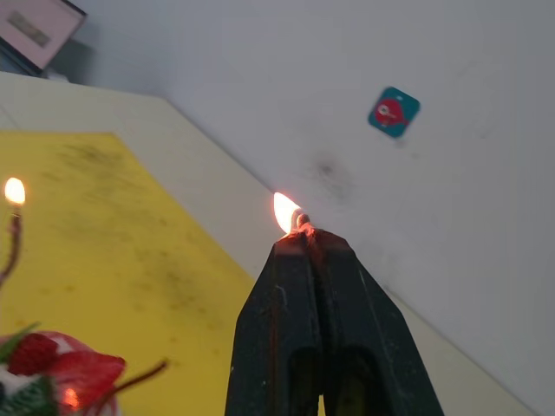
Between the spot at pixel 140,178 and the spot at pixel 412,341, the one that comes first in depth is the spot at pixel 412,341.
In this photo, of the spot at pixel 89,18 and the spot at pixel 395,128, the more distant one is the spot at pixel 89,18.
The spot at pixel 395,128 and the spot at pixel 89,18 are 96.0 cm apart.
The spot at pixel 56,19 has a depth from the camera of 87.3 cm.
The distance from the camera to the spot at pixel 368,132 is 60.0 cm.
